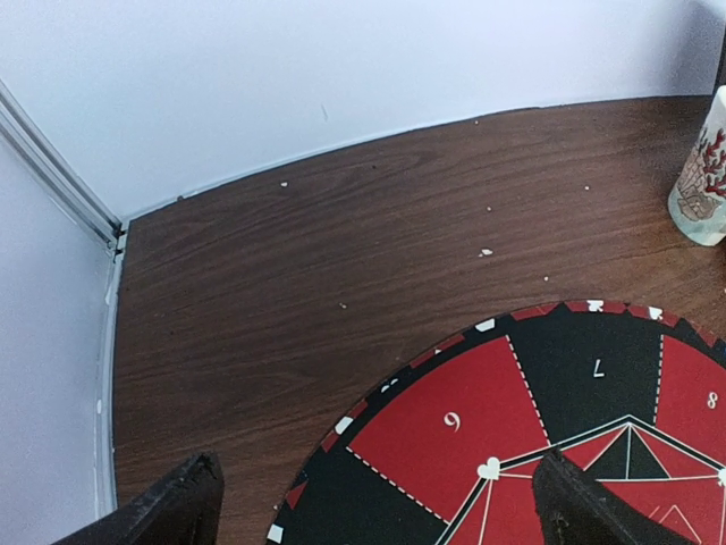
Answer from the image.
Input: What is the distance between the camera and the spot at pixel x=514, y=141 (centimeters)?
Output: 37.4
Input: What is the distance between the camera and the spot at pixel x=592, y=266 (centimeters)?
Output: 29.2
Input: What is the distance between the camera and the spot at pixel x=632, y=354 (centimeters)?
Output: 24.8
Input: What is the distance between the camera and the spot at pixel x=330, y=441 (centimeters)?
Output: 25.0
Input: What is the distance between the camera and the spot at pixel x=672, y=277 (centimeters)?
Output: 27.4
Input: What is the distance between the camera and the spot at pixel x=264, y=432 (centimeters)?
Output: 26.0
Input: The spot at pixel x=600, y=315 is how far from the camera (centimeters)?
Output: 26.8
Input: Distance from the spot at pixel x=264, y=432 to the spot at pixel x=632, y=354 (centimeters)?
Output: 28.7
